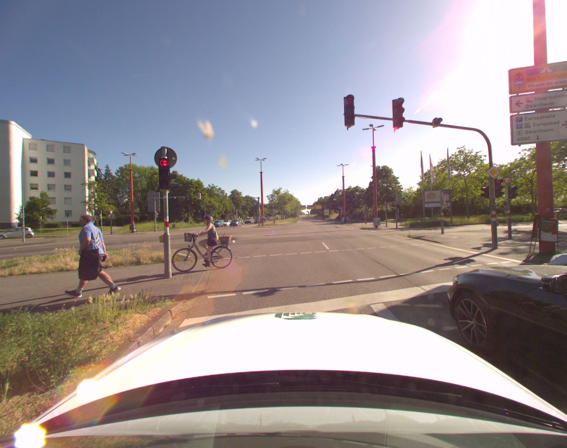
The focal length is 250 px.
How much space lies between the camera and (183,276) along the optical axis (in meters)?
7.18

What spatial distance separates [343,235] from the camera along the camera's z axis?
20126 millimetres

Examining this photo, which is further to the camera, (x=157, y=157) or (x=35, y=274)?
(x=35, y=274)

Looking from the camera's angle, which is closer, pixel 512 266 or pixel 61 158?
pixel 512 266

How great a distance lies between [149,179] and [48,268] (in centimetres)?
8014

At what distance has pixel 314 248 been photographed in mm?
12499

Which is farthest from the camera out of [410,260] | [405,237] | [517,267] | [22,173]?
[22,173]

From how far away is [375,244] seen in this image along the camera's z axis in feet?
45.0

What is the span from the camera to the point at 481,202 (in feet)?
199

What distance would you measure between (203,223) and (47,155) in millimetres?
37131

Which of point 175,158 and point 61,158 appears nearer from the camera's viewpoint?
point 175,158

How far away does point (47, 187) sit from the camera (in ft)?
182

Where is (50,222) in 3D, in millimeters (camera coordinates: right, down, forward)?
(-49214, -304, 55788)

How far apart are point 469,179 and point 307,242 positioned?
115ft

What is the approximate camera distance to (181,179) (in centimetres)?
6569

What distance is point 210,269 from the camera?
8.02m

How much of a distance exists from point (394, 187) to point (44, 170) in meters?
78.6

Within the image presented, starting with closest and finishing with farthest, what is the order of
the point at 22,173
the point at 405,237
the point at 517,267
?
the point at 517,267 → the point at 405,237 → the point at 22,173

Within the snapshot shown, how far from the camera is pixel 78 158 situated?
57.8 metres

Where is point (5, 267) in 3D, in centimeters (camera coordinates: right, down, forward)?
(-947, 145, 912)

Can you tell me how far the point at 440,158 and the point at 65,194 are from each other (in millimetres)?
73791

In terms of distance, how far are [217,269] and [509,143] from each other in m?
11.8

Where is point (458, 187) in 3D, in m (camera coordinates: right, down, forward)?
(25.38, -5.16, 35.50)
